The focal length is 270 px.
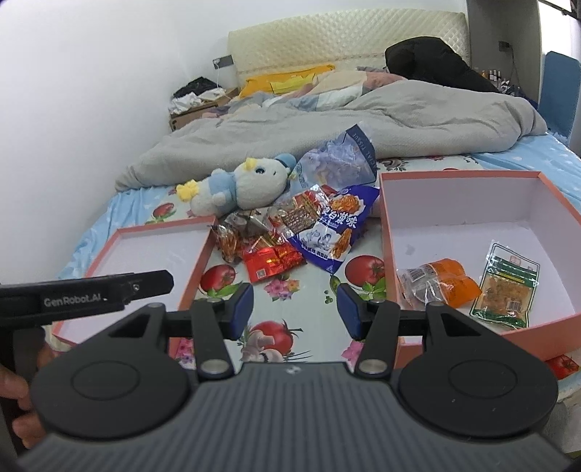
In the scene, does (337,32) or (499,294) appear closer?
(499,294)

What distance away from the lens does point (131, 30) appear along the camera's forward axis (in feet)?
3.972

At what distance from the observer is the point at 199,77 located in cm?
197.1

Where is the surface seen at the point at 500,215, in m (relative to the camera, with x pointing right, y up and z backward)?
(0.401, 0.016, -0.416)

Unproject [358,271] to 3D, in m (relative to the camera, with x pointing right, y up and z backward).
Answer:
(0.102, -0.077, -0.423)

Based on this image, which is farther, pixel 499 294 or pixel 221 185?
pixel 221 185

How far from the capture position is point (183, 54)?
1842mm

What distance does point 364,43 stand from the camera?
1559 mm

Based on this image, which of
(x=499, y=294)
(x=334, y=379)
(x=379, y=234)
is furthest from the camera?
(x=379, y=234)

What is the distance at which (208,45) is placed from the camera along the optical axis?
1.790 m

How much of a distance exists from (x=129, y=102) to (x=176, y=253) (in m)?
1.385

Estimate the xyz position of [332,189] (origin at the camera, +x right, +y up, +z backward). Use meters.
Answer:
(0.080, 0.074, -0.573)

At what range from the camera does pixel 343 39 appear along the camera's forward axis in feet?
5.146

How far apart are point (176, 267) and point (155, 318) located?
47.2cm

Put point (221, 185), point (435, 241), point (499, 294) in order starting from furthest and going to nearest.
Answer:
point (221, 185) → point (435, 241) → point (499, 294)

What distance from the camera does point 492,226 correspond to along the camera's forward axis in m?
0.421

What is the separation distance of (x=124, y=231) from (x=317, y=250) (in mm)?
514

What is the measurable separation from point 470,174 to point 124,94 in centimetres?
177.2

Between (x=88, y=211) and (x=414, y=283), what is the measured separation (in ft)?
4.678

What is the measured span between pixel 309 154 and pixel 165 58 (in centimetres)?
183.9

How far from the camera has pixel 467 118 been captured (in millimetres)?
656

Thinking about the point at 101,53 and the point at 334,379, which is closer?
the point at 334,379

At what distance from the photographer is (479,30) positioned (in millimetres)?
1265
